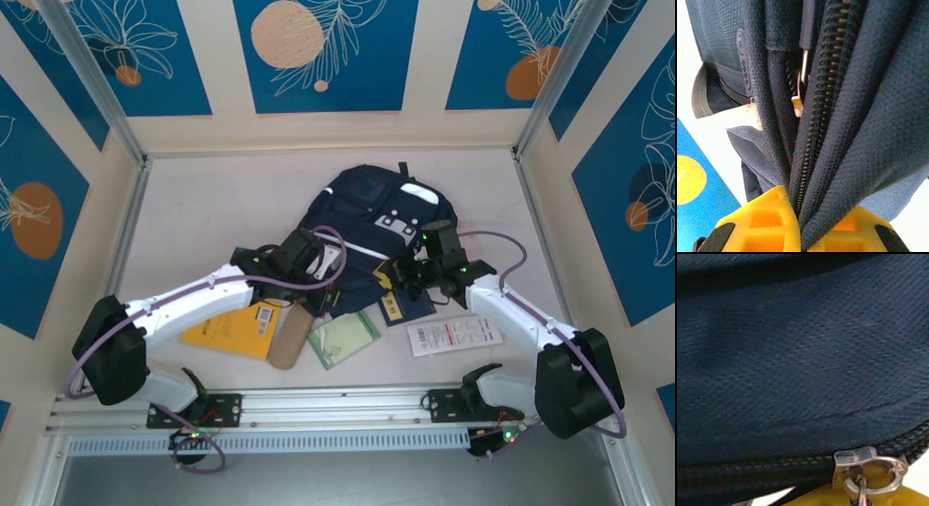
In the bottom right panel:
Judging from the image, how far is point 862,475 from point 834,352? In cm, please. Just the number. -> 2.3
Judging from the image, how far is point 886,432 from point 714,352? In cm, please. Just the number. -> 3.5
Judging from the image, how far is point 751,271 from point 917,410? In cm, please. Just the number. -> 4.5
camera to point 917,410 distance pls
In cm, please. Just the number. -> 8.5
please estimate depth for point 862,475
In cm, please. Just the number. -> 8.3
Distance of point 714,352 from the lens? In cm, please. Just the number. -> 8.6
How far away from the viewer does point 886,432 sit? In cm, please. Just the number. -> 8.3
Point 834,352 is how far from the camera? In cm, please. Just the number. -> 8.3
